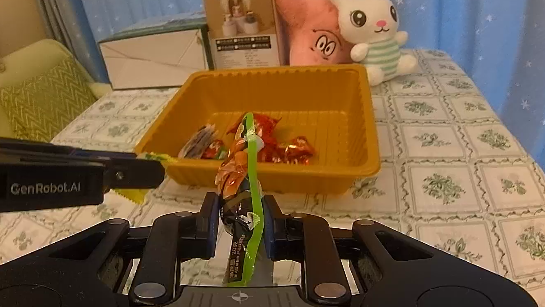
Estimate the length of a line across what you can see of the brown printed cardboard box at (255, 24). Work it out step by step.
Physical size ~ 14.2 cm
Edge pixels: (208, 31), (281, 21)
Size in the image = sqrt((281 - 208)**2 + (31 - 21)**2) = 74 px
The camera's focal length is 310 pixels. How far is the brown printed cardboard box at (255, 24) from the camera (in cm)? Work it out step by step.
Distance from the camera = focal length * physical size / size in the image = 310 * 14.2 / 74 = 59.5 cm
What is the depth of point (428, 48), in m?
0.626
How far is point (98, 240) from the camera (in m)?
0.079
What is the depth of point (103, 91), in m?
1.268
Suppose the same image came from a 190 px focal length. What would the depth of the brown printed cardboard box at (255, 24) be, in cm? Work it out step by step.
Distance from the camera = focal length * physical size / size in the image = 190 * 14.2 / 74 = 36.5 cm
